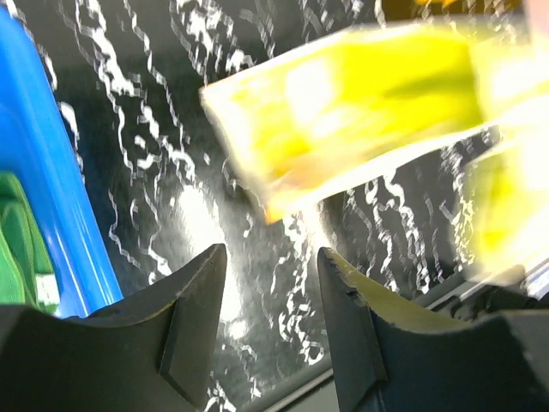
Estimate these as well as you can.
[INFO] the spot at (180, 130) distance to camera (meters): 0.352
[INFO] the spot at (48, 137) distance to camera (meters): 0.196
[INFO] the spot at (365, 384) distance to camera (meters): 0.071
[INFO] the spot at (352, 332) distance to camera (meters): 0.085
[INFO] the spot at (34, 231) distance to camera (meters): 0.289
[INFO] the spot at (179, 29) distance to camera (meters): 0.346
